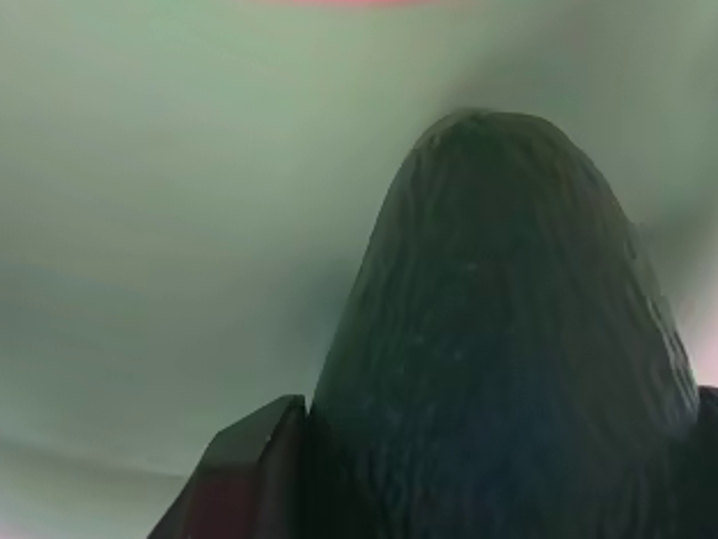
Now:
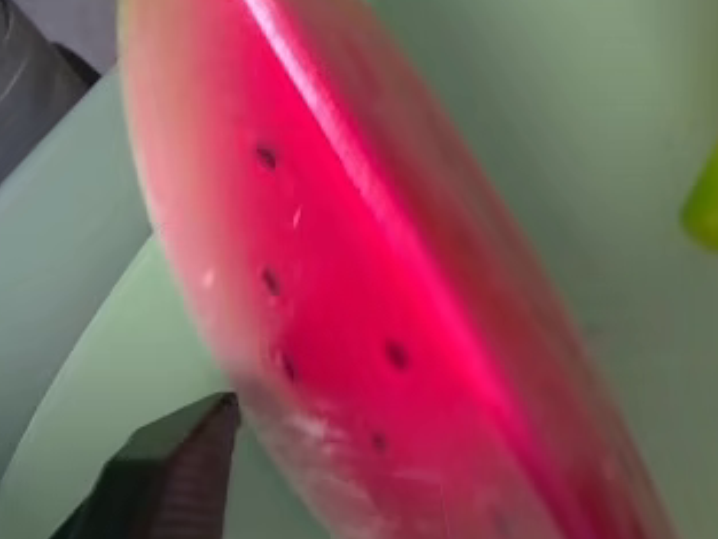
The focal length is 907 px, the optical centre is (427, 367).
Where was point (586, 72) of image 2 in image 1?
out of view
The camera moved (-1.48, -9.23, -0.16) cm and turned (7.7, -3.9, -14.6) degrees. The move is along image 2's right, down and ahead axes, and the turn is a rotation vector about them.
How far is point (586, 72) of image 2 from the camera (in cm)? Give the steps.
Match in image 1: out of view, so can't triangulate
Depth: about 15.0 cm
